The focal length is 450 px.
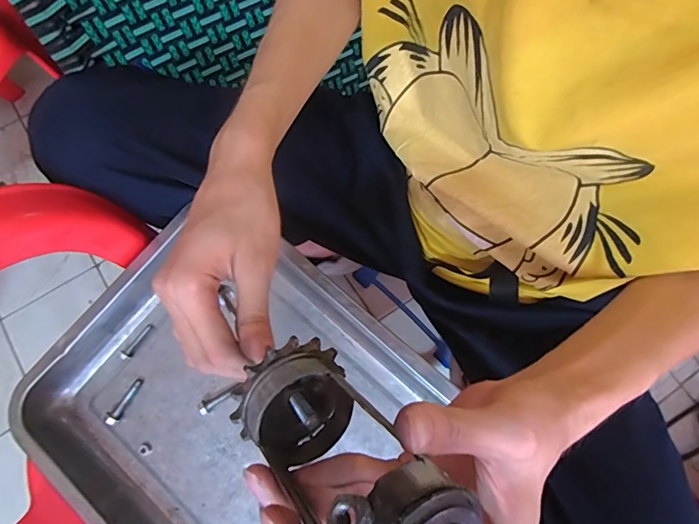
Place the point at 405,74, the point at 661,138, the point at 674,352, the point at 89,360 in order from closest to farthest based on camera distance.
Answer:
1. the point at 661,138
2. the point at 674,352
3. the point at 405,74
4. the point at 89,360

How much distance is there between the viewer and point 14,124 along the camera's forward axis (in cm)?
101.1

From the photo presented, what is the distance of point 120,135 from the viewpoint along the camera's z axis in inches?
15.01

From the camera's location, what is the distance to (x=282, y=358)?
0.663ft

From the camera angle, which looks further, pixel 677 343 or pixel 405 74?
pixel 405 74

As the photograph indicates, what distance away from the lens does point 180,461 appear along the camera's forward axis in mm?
428

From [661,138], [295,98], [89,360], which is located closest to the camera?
[661,138]

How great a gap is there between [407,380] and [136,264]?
0.914ft

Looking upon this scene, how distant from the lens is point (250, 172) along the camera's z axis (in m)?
0.26

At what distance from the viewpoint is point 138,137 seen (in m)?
0.39

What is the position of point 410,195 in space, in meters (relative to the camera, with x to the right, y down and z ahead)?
(0.062, -0.068, 0.459)

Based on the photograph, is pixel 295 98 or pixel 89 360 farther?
pixel 89 360

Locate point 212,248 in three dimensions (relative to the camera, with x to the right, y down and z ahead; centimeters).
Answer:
(-7.4, -0.7, 24.4)

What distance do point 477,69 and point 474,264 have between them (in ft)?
0.71

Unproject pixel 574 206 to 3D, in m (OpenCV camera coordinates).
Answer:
(0.165, -0.041, 0.330)

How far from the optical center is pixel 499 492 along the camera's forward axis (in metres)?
0.18

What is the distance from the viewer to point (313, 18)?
1.071ft

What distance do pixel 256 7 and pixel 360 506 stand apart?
0.65 metres

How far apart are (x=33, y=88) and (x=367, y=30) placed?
3.341 ft

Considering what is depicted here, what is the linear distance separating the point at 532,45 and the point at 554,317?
270 mm

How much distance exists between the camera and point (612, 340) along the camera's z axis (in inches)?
10.18

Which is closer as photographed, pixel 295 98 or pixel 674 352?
pixel 674 352

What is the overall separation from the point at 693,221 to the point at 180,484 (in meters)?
0.46
